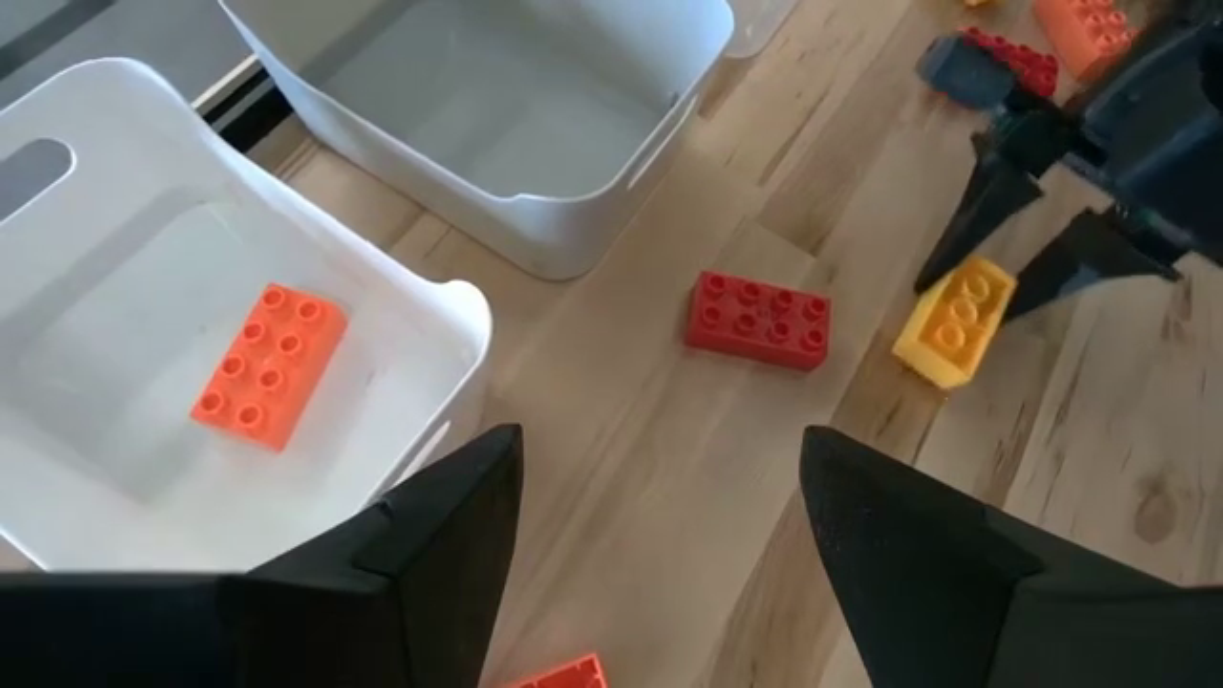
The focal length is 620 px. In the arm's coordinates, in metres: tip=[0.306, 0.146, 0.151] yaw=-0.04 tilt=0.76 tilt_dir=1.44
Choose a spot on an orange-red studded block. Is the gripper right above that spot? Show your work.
Orange-red studded block: at (274, 364)
Spot straight below the gripper: (608, 550)
Error right in the picture ≈ -0.137 m
Error up in the picture ≈ 0.068 m
Picture right, in the arm's axes = (cos(yaw), sin(yaw)) = (cos(-0.04), sin(-0.04)) = (0.999, -0.040)
Picture up, in the arm's axes = (-sin(yaw), cos(yaw)) = (0.040, 0.999)
Move = error right × picture right + error up × picture up = -0.137 × (0.999, -0.040) + 0.068 × (0.040, 0.999) = (-0.134, 0.073) m
New position = tip + move = (0.306, 0.146) + (-0.134, 0.073) = (0.172, 0.219) m
Distance to move = √((-0.134)² + 0.073²) = 0.153 m
Lined up (within 0.02 m)? 0.153 ≥ 0.02, so no
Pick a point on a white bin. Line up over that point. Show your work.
White bin: at (507, 104)
Spot straight below the gripper: (608, 550)
Error right in the picture ≈ -0.055 m
Error up in the picture ≈ 0.225 m
Picture right, in the arm's axes = (cos(yaw), sin(yaw)) = (cos(-0.04), sin(-0.04)) = (0.999, -0.040)
Picture up, in the arm's axes = (-sin(yaw), cos(yaw)) = (0.040, 0.999)
Move = error right × picture right + error up × picture up = -0.055 × (0.999, -0.040) + 0.225 × (0.040, 0.999) = (-0.046, 0.227) m
New position = tip + move = (0.306, 0.146) + (-0.046, 0.227) = (0.260, 0.373) m
Distance to move = √((-0.046)² + 0.227²) = 0.232 m
Lined up to begin with (within 0.02 m)? 0.232 ≥ 0.02, so no
